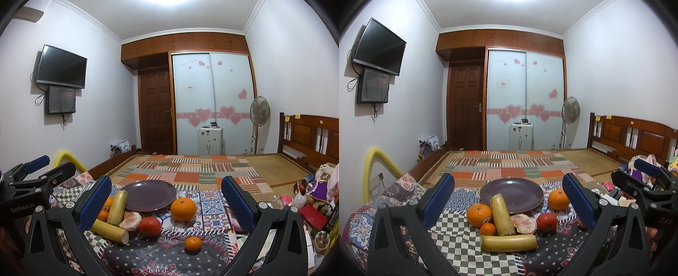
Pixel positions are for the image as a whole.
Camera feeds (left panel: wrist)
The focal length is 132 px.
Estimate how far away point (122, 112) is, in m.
2.481
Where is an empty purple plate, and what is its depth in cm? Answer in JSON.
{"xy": [149, 195], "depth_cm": 40.9}
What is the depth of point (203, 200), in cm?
37.2
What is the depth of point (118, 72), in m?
2.246
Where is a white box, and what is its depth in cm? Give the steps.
Pixel: (210, 141)
Edge pixels: (197, 141), (222, 141)
Apparent size = 222 - 197 = 25 px
Real size: about 36.6 cm
Distance = focal length * real size / apparent size = 132 * 36.6 / 25 = 193.2 cm
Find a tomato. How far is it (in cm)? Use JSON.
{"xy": [149, 226], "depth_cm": 23.2}
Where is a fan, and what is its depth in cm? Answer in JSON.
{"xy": [259, 112], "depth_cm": 143.7}
